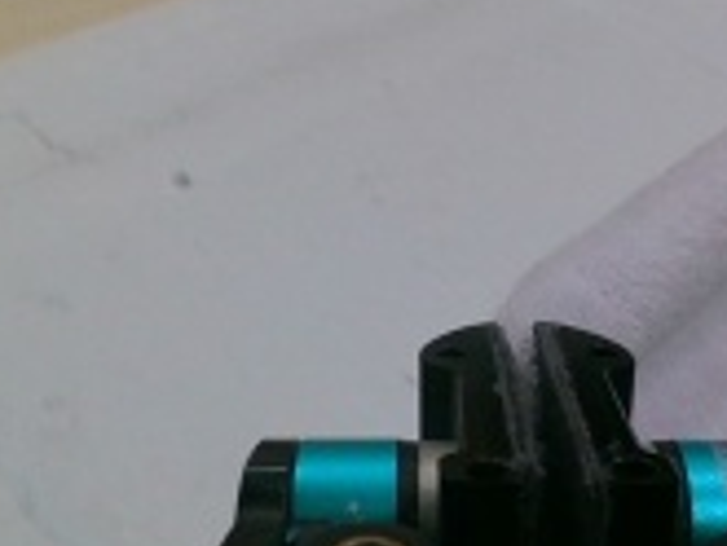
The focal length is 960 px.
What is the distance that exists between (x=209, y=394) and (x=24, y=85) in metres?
0.151

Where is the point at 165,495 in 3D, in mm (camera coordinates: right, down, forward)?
(-45, 51, 216)

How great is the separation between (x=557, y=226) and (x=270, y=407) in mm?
105

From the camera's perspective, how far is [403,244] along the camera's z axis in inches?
10.93

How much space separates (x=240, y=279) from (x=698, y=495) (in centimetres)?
19.8

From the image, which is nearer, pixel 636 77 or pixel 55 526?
pixel 55 526

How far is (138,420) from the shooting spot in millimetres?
231

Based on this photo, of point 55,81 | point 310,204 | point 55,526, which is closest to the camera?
point 55,526

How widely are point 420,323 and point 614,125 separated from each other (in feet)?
0.388

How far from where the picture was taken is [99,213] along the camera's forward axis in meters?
0.285

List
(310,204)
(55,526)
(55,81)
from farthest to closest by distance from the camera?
(55,81), (310,204), (55,526)

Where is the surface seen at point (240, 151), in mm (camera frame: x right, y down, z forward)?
(-38, -37, 309)

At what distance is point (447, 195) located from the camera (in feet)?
0.968

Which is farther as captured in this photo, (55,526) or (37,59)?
(37,59)

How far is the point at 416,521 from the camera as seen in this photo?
0.277 feet

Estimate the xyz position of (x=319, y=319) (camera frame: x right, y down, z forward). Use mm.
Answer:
(-11, 13, 256)

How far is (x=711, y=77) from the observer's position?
352mm

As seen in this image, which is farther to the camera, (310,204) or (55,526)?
(310,204)

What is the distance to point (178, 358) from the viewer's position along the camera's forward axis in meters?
0.245

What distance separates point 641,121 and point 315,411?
0.545 feet

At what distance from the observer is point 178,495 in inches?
8.50

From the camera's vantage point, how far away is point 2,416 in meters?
0.231

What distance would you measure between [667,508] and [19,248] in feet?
0.758
